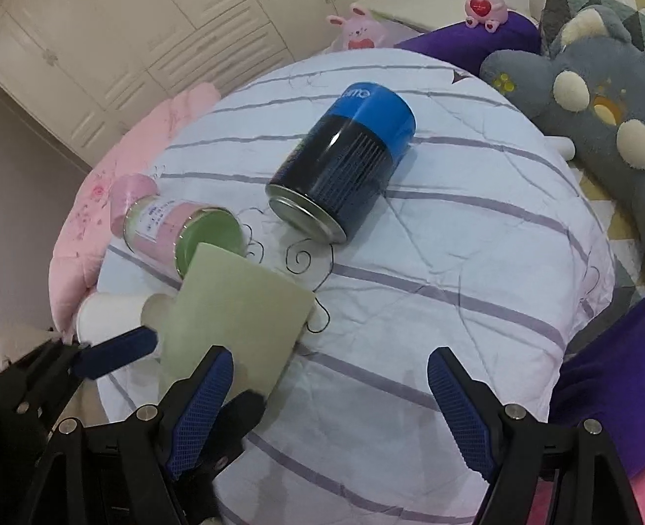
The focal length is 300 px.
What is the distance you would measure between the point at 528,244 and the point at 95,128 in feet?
7.617

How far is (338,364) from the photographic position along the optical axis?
17.1cm

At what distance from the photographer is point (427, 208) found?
19.4cm

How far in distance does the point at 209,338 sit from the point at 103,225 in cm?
94.1

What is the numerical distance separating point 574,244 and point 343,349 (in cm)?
16.7

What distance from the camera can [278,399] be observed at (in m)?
0.176

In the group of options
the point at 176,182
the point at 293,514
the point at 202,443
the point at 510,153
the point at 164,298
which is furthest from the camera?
the point at 176,182

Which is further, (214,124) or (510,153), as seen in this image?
(214,124)

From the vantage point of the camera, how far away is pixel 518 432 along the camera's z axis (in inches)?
2.33

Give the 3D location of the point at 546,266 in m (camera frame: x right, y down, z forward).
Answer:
(0.133, 0.001, 0.146)

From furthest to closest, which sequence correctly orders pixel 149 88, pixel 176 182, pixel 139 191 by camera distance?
pixel 149 88 → pixel 176 182 → pixel 139 191

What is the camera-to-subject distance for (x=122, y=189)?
32.3 centimetres

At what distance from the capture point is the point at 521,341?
0.135 metres

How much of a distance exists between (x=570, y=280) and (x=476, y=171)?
100 millimetres

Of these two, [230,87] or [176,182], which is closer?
[176,182]

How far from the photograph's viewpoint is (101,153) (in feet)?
5.403

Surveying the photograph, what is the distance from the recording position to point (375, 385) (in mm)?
156

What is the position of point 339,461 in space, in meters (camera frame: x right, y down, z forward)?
(0.009, 0.109, 0.142)

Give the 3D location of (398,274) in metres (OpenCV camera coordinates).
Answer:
(0.046, 0.007, 0.182)

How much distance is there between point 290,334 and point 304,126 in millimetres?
226

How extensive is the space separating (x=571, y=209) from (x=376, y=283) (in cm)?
15.1

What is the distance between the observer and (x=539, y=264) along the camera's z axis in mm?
148

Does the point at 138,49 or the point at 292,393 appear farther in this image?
the point at 138,49
